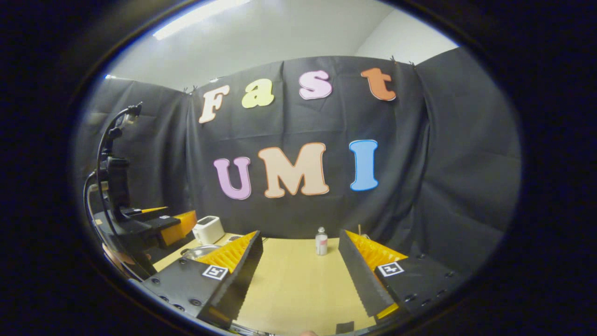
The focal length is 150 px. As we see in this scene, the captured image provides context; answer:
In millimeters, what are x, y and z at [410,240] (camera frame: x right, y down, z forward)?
(762, 532, 727)

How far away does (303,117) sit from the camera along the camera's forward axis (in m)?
0.802

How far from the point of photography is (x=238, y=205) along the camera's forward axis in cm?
87.1

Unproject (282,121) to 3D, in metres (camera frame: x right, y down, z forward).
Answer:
(-0.092, -0.319, 0.802)

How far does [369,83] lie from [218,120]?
98.7 centimetres

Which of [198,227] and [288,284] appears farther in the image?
[198,227]

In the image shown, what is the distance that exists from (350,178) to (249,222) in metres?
0.696

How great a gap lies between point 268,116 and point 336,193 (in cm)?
62.9

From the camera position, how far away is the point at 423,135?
0.704 meters

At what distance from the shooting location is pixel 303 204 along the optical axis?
0.846m

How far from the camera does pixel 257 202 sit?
863 millimetres

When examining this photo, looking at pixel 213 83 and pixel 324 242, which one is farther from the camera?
pixel 213 83

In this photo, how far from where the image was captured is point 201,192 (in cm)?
85.6

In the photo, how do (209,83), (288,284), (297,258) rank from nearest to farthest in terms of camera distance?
(288,284) < (297,258) < (209,83)

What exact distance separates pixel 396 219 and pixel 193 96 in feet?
5.706

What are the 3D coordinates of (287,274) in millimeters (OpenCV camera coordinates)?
(-51, 502, 512)

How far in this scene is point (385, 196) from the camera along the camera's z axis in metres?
0.782

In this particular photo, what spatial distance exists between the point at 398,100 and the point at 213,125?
47.56 inches

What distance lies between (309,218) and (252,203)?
0.355 metres

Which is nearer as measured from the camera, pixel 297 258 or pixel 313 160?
pixel 297 258

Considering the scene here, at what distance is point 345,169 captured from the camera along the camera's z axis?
80.6cm

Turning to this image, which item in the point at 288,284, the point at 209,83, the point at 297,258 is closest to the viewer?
the point at 288,284

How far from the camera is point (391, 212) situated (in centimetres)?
79.7
